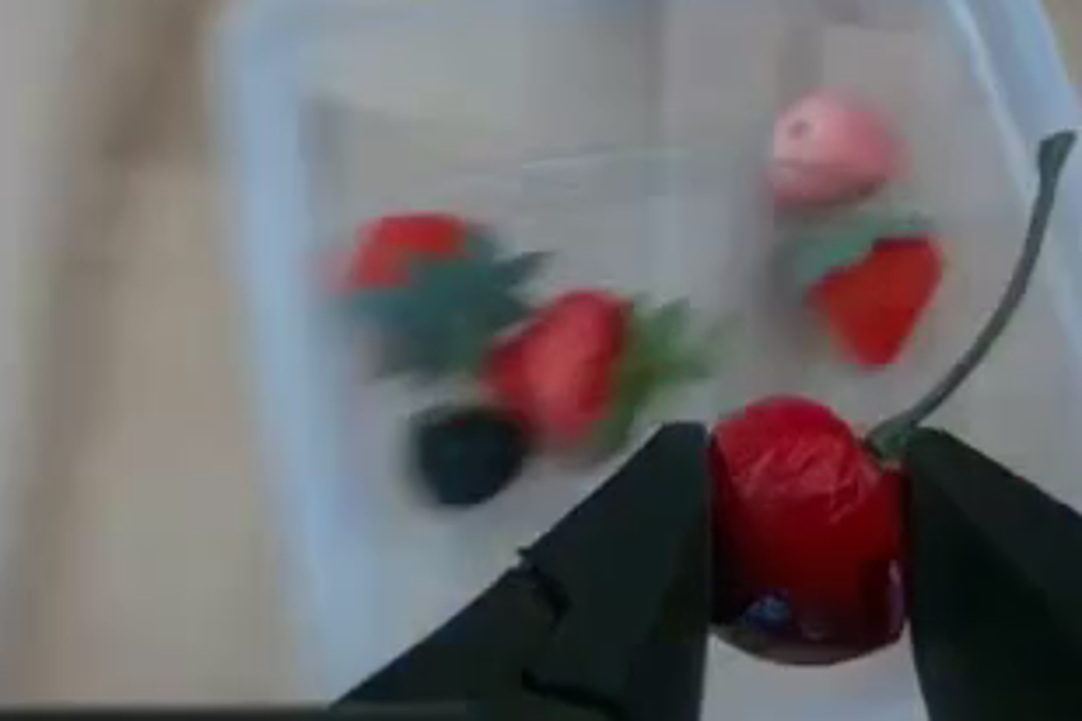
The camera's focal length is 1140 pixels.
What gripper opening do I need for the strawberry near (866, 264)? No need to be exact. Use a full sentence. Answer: The breadth of the strawberry near (866, 264) is about 3 cm.
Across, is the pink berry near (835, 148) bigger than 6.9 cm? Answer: no
